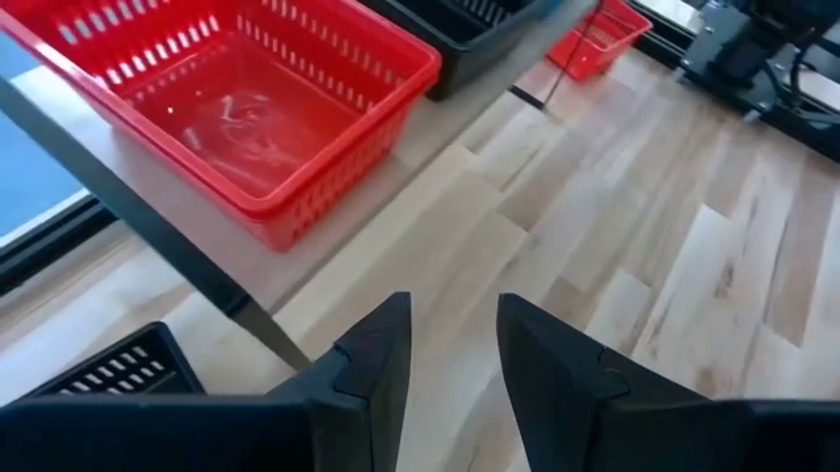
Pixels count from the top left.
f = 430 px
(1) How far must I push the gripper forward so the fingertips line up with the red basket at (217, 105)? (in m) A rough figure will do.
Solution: Around 0.15 m
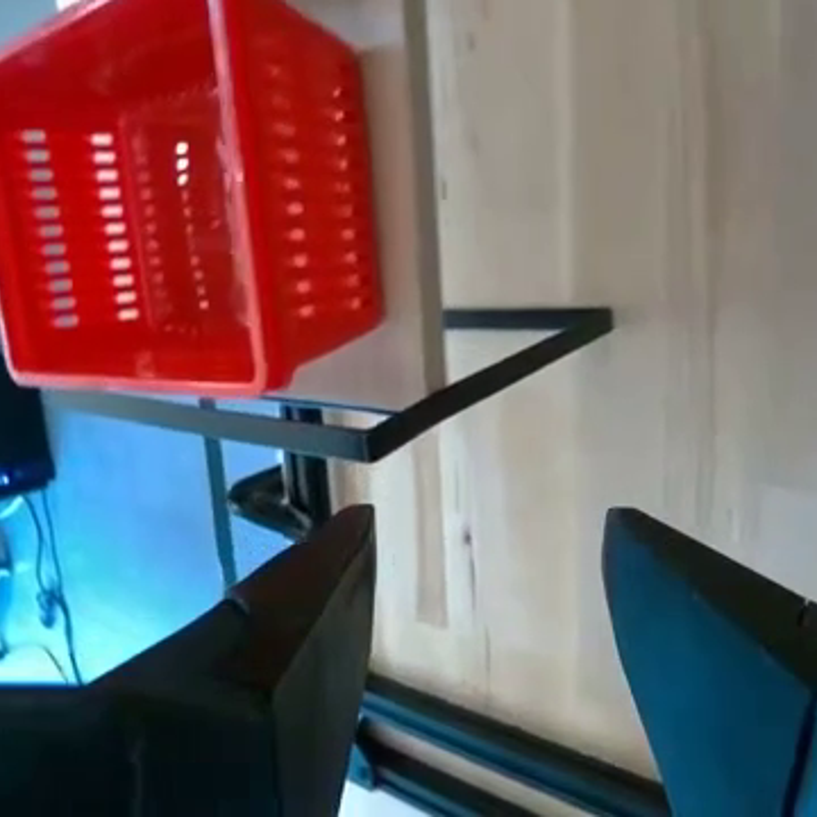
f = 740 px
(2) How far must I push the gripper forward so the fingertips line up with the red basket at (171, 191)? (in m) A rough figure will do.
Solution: Around 0.21 m
